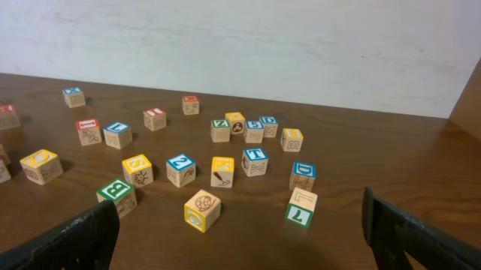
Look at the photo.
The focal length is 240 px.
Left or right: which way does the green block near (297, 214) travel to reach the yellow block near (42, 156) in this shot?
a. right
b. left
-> b
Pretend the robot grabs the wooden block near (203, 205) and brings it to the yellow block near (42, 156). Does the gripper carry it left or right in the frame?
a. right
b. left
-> b
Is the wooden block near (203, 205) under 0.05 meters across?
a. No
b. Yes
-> b
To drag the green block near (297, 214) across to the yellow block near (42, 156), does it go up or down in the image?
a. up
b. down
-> a
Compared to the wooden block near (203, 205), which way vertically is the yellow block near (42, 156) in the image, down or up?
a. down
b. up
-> b
